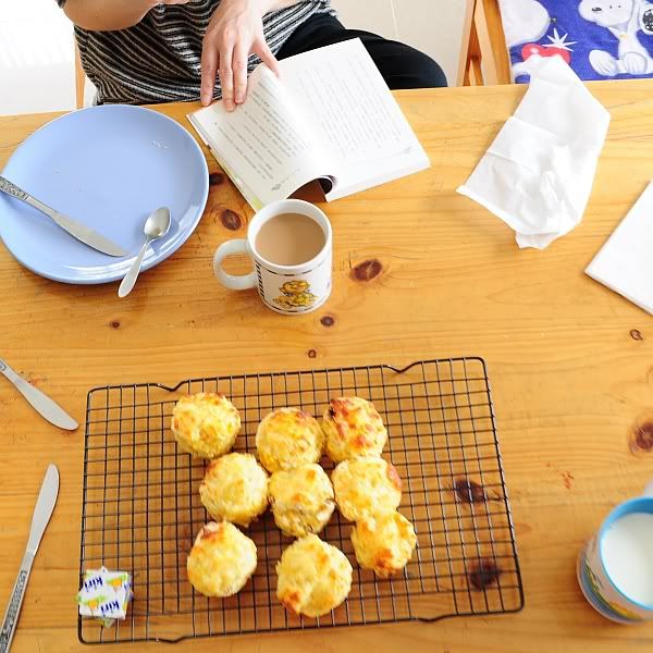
How much jaw opening does the book page near (353, 115) require?
Options: 0.04 m | 0.16 m | 0.10 m | 0.07 m
-> 0.10 m
Verify: width of the open book > 0.1 m?
Options: No | Yes
-> Yes
Whats the length of the book page near (353, 115)
Options: 0.18 m | 0.09 m
-> 0.18 m
As seen in the photo, which lies farther from the camera: the open book or the black trousers?
Options: the black trousers | the open book
-> the black trousers
Depth comparison between the coffee mug near (279, 275) and the book page near (353, 115): which is farther?
Options: the book page | the coffee mug
-> the book page
need width of the white napkin near (543, 156)
Options: 1.01 m | 0.12 m | 0.50 m | 0.24 m
-> 0.12 m
